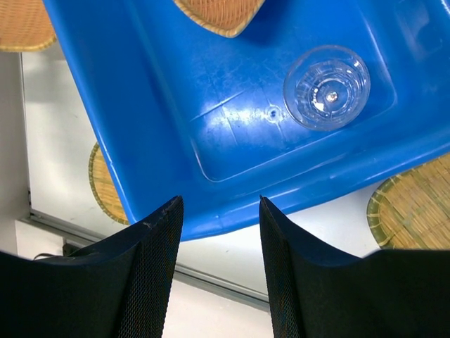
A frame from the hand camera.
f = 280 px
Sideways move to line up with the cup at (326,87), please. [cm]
12.6cm to the right
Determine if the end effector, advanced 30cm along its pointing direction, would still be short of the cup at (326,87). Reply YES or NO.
NO
